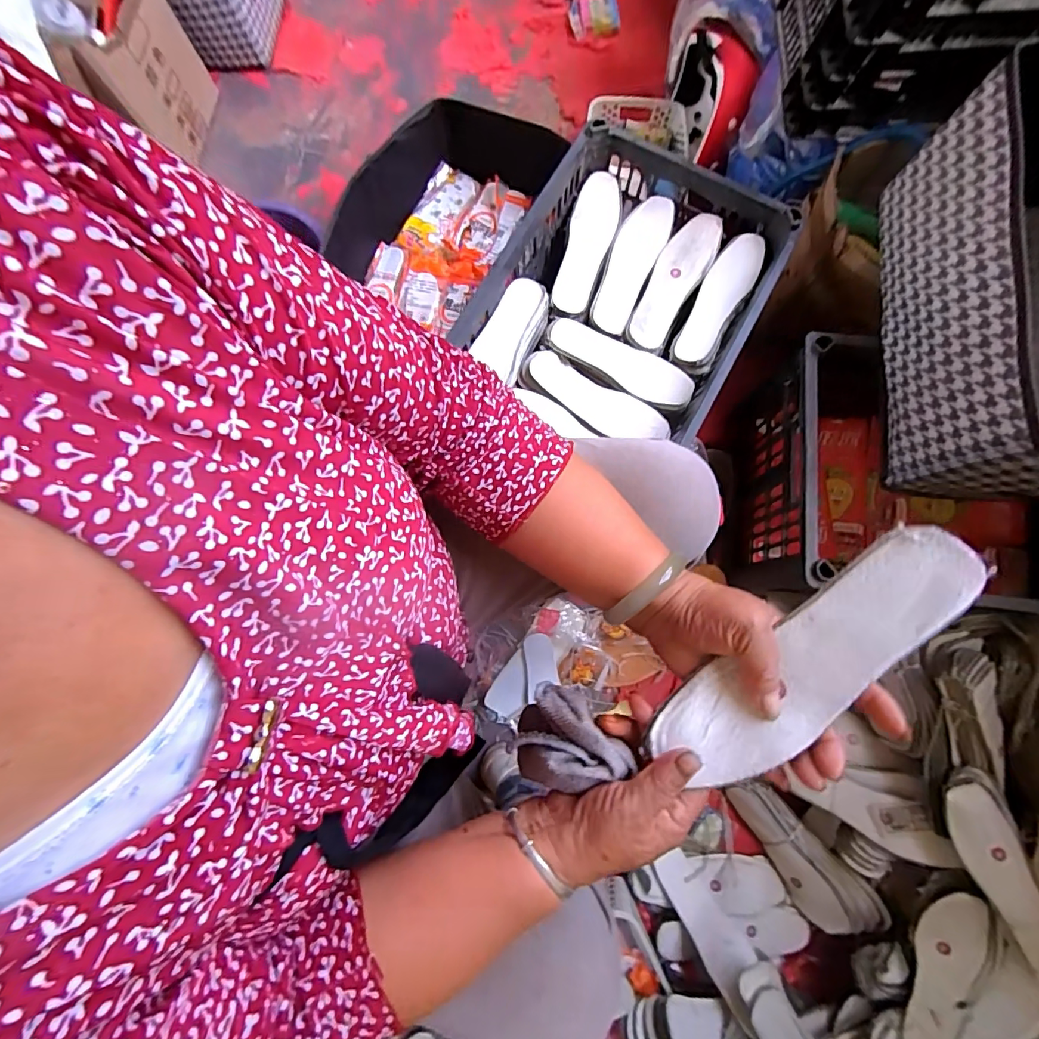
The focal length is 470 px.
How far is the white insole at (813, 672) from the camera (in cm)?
28.5
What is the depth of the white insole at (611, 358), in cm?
67.6
